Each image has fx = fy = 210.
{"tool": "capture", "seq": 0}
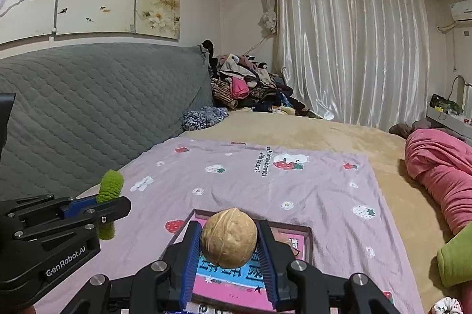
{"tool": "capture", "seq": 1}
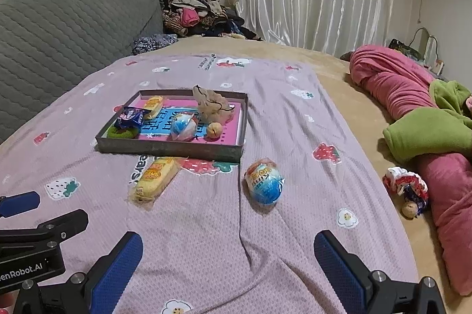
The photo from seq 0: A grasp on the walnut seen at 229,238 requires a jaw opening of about 3 cm.
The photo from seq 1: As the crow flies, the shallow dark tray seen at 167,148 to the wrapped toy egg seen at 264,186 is 20 cm.
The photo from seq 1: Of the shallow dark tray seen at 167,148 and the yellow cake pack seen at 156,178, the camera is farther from the shallow dark tray.
